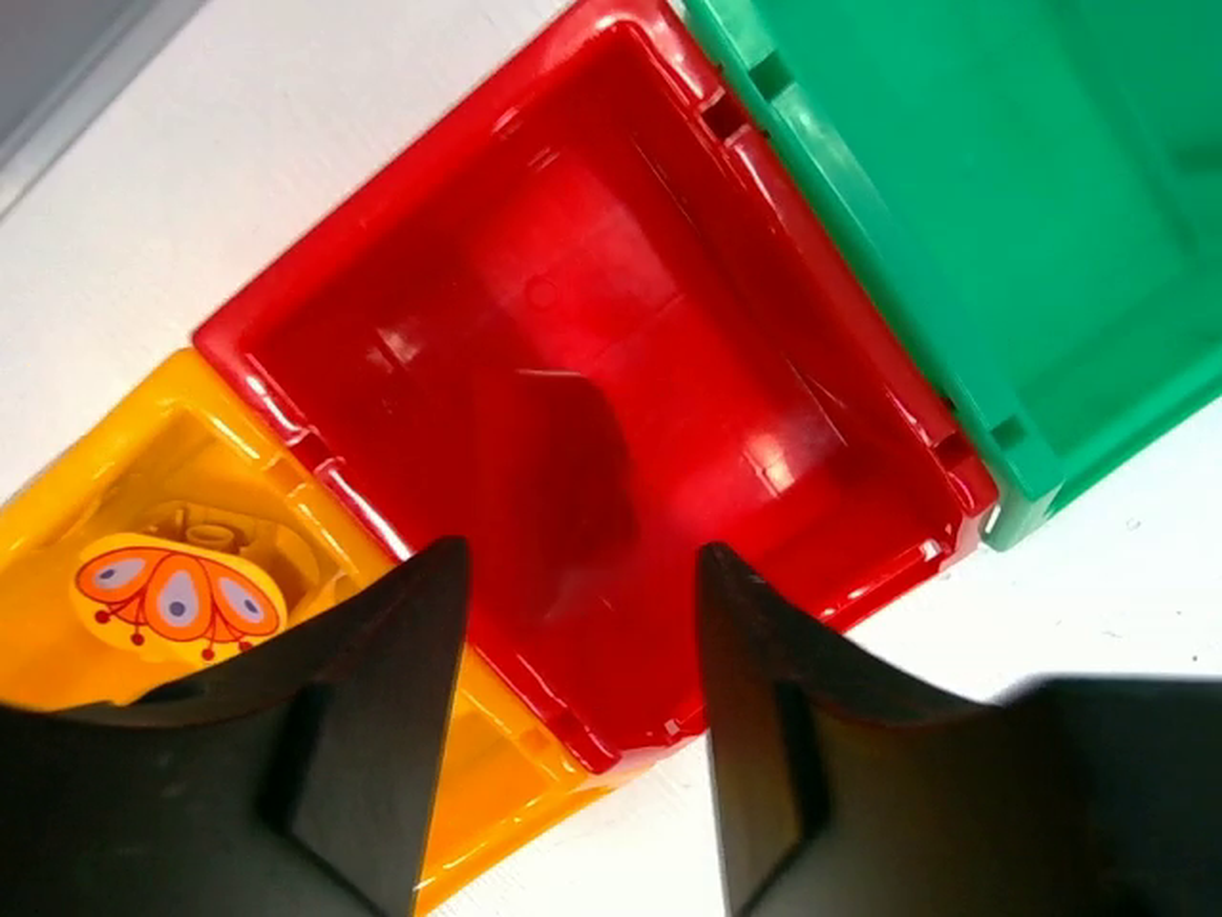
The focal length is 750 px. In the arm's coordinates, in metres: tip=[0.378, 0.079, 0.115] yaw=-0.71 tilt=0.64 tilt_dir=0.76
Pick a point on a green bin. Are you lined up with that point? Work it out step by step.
Green bin: pixel (993, 213)
Going straight down, the gripper lands at: (565, 452)
Gap right in the image ≈ 0.128 m
Gap up in the image ≈ 0.073 m
Image right, in the arm's axes = (cos(yaw), sin(yaw)) = (cos(-0.71), sin(-0.71)) = (0.758, -0.652)
Image up, in the arm's axes = (-sin(yaw), cos(yaw)) = (0.652, 0.758)
Move = gap right × image right + gap up × image up = 0.128 × (0.758, -0.652) + 0.073 × (0.652, 0.758) = (0.145, -0.028) m
Goal = tip + move = (0.378, 0.079) + (0.145, -0.028) = (0.523, 0.051) m
Distance to move = √(0.145² + (-0.028)²) = 0.148 m
Lined up (within 0.02 m)? 0.148 ≥ 0.02, so no
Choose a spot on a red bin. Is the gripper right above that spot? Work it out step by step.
Red bin: pixel (594, 365)
Going straight down, the gripper lands at: (565, 452)
Gap right in the image ≈ 0.010 m
Gap up in the image ≈ 0.027 m
Image right, in the arm's axes = (cos(yaw), sin(yaw)) = (cos(-0.71), sin(-0.71)) = (0.758, -0.652)
Image up, in the arm's axes = (-sin(yaw), cos(yaw)) = (0.652, 0.758)
Move = gap right × image right + gap up × image up = 0.010 × (0.758, -0.652) + 0.027 × (0.652, 0.758) = (0.025, 0.014) m
Goal = tip + move = (0.378, 0.079) + (0.025, 0.014) = (0.403, 0.093) m
Distance to move = √(0.025² + 0.014²) = 0.029 m
Lined up (within 0.02 m)? 0.029 ≥ 0.02, so no
